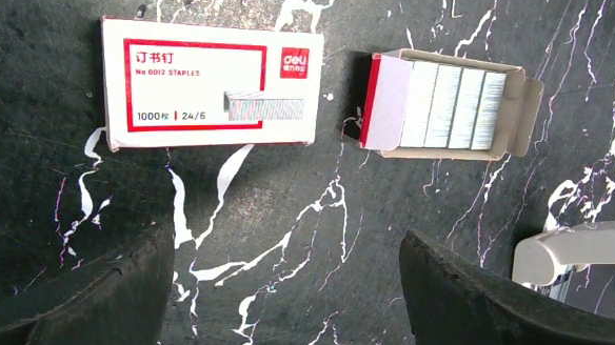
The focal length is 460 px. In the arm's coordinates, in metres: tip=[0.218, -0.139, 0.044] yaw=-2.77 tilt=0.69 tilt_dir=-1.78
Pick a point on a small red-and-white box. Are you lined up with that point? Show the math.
Small red-and-white box: at (209, 85)
Spot straight below the gripper: (251, 206)
Gap right in the picture ≈ -0.019 m
Gap up in the picture ≈ 0.048 m
Picture right, in the arm's axes = (cos(yaw), sin(yaw)) = (cos(-2.77), sin(-2.77)) = (-0.932, -0.363)
Picture up, in the arm's axes = (-sin(yaw), cos(yaw)) = (0.363, -0.932)
Move = gap right × picture right + gap up × picture up = -0.019 × (-0.932, -0.363) + 0.048 × (0.363, -0.932) = (0.035, -0.038) m
Target = tip + move = (0.218, -0.139) + (0.035, -0.038) = (0.253, -0.177) m
Length of the move = √(0.035² + (-0.038)²) = 0.052 m
Lined up (within 0.02 m)? 0.052 ≥ 0.02, so no
